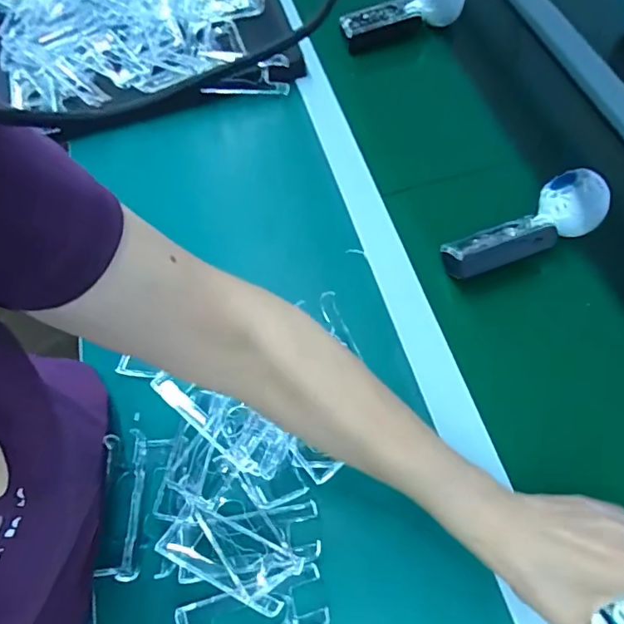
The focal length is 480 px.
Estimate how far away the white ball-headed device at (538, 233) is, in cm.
46.3
